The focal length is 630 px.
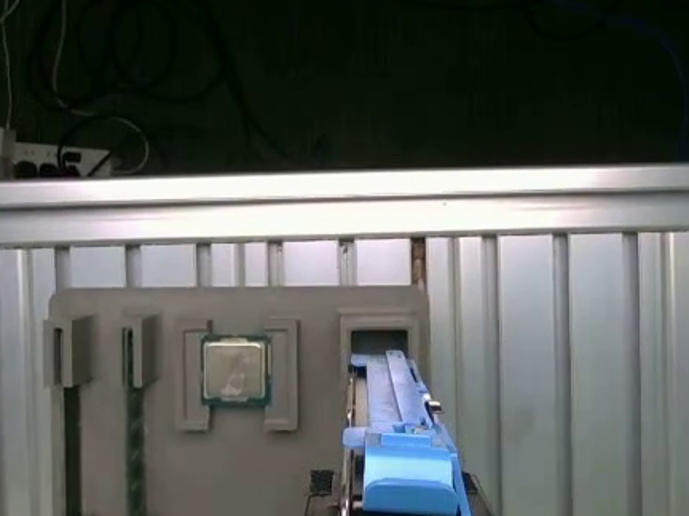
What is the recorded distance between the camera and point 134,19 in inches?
47.04

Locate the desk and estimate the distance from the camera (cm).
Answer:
[653, 338], 34.9 cm

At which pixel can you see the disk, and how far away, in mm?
[405, 476], 119 mm

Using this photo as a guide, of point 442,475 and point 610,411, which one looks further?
point 610,411

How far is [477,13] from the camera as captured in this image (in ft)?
3.875

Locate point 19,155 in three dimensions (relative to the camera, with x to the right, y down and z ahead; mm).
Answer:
(-601, -191, 1180)

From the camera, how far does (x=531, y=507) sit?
35.3 centimetres

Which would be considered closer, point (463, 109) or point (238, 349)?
point (238, 349)

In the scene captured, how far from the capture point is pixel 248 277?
353 millimetres

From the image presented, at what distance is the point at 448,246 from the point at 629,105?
1.005 meters

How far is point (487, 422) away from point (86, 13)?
1160 millimetres

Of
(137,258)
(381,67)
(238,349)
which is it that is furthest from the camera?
(381,67)

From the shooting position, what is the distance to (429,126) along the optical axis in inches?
46.78

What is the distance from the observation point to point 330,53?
118.7 centimetres

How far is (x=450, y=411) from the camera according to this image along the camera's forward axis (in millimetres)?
346

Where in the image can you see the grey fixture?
[308,499]

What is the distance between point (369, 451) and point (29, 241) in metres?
0.293

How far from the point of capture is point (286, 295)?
345 millimetres

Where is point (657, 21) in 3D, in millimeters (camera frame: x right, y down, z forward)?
(600, -454, 1175)

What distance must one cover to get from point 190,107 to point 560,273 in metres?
0.984
